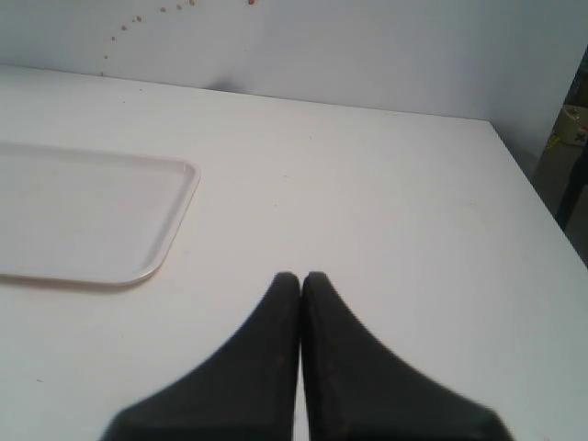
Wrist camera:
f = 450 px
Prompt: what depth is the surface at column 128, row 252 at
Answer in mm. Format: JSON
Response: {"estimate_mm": 386}

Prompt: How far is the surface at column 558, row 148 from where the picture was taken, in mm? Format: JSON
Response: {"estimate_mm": 2669}

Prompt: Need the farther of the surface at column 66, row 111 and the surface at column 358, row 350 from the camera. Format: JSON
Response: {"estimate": "surface at column 66, row 111"}

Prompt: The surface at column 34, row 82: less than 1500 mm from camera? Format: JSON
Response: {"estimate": true}

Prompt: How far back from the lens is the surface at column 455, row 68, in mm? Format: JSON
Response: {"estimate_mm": 665}

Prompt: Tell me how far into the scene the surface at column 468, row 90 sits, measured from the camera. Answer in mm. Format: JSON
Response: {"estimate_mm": 682}

